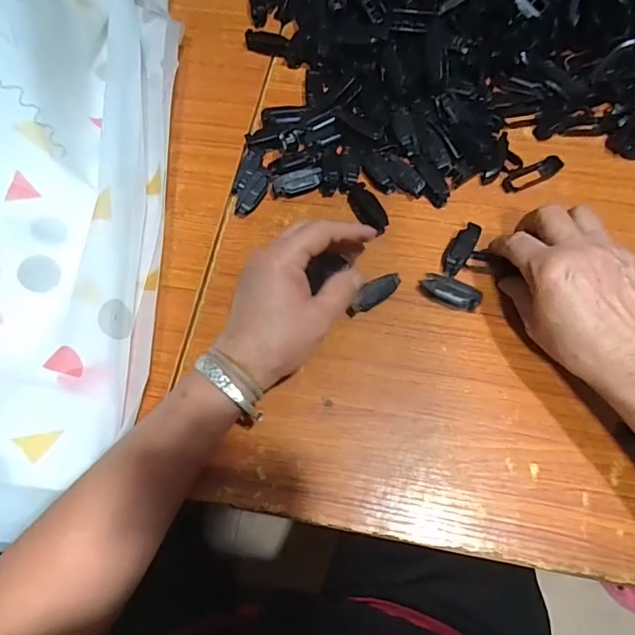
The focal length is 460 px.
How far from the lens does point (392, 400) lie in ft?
1.177

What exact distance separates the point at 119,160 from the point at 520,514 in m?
0.427

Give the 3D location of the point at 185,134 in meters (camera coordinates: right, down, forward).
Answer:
(-0.130, -0.181, 0.458)

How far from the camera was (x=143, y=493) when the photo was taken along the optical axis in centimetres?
28.5

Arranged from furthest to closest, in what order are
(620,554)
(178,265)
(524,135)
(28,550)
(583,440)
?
(524,135) > (178,265) > (583,440) > (620,554) > (28,550)

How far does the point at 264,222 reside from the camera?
42.1cm

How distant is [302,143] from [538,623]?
488 millimetres

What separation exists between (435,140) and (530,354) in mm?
211

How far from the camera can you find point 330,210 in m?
0.423

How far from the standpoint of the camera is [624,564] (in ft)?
1.021

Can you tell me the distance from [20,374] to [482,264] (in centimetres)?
37.9

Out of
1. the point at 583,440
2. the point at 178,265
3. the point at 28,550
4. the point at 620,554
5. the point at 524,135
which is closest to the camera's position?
the point at 28,550

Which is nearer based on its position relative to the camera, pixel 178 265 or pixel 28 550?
pixel 28 550

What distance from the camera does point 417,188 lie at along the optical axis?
41.5cm

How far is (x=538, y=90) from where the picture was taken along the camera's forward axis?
0.454m

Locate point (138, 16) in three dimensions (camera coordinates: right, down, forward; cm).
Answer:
(-18.4, -30.9, 47.6)

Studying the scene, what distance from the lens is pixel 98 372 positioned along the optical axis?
34.6 centimetres

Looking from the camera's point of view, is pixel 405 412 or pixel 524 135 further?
pixel 524 135

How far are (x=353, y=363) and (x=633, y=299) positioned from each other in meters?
0.193

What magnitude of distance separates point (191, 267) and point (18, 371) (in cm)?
15.4

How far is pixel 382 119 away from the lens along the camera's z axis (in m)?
0.425

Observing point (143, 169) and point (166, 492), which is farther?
point (143, 169)

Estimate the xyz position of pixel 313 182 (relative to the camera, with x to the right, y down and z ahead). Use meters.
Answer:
(-0.004, -0.122, 0.420)
